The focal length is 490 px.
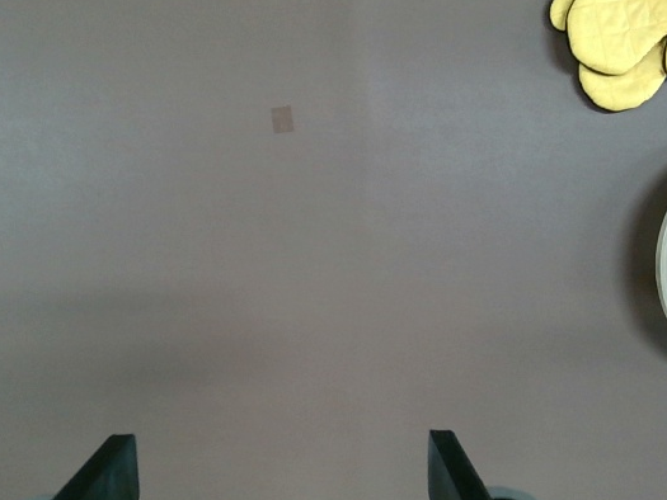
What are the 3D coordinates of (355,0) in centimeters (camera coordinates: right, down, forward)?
(2.4, -28.5, 56.5)

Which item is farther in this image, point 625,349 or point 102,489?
point 625,349

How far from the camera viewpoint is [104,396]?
0.593 m

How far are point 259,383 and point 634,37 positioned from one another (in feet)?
1.915

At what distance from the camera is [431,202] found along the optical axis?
592 mm

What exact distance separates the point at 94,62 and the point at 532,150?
0.521 m

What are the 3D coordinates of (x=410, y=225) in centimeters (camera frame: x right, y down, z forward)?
(9.2, -2.9, 59.3)

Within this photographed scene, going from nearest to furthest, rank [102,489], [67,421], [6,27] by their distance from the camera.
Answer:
[102,489] → [6,27] → [67,421]

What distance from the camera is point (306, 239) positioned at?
23.13 inches

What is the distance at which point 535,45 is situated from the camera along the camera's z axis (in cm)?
58.1

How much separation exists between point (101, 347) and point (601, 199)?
0.633 meters

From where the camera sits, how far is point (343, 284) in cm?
59.6

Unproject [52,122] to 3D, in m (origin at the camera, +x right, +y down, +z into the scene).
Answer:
(-0.326, -0.148, 0.558)

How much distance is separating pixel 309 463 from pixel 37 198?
0.462 meters

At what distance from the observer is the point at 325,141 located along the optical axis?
578 mm

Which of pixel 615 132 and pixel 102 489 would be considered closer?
pixel 102 489

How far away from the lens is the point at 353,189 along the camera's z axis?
585mm

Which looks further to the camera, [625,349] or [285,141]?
[625,349]

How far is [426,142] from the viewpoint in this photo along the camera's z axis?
0.585m

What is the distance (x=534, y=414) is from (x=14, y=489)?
66.3cm

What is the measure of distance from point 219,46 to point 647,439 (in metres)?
0.720

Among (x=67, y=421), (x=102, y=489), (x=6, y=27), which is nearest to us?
(x=102, y=489)

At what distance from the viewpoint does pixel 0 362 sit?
0.582 meters
